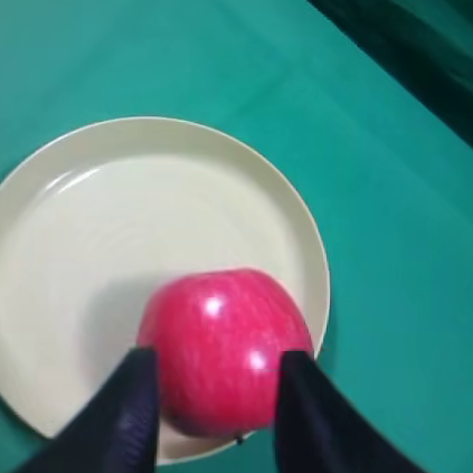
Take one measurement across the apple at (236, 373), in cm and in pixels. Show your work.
True span ≈ 6.2 cm
Edges: (200, 273), (256, 428)
Span in the image = √((256 - 200)² + (428 - 273)²) = 165 px
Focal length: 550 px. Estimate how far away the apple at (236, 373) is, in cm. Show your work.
Distance = focal length · true span / span in the image = 550 · 6.2 / 165 = 20.7 cm
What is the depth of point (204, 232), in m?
0.310
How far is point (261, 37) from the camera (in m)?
0.365
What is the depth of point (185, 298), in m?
0.210
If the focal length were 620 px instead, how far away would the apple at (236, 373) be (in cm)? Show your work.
Distance = focal length · true span / span in the image = 620 · 6.2 / 165 = 23.3 cm
